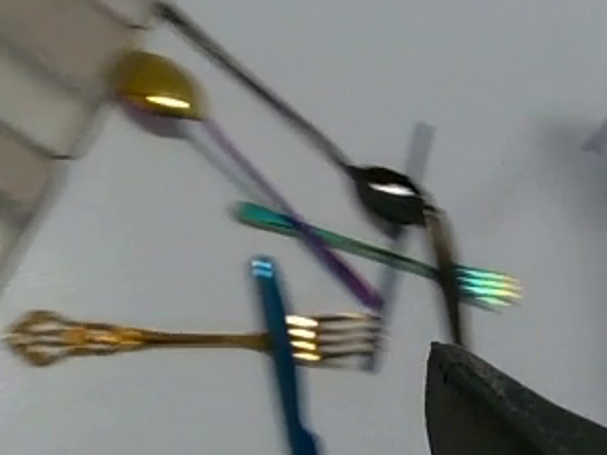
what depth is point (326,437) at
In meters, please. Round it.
0.44 meters
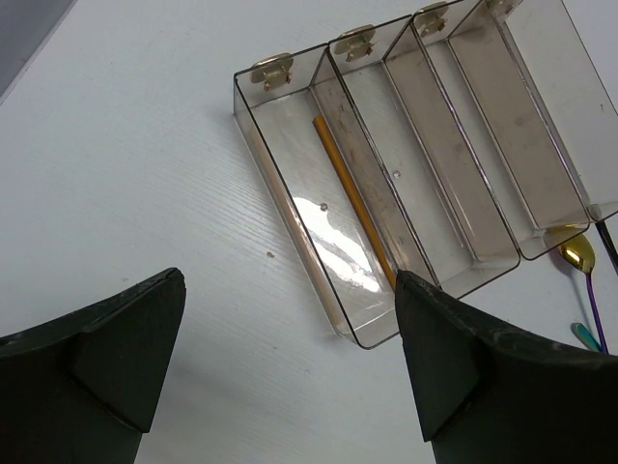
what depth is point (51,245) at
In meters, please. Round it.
0.30 meters
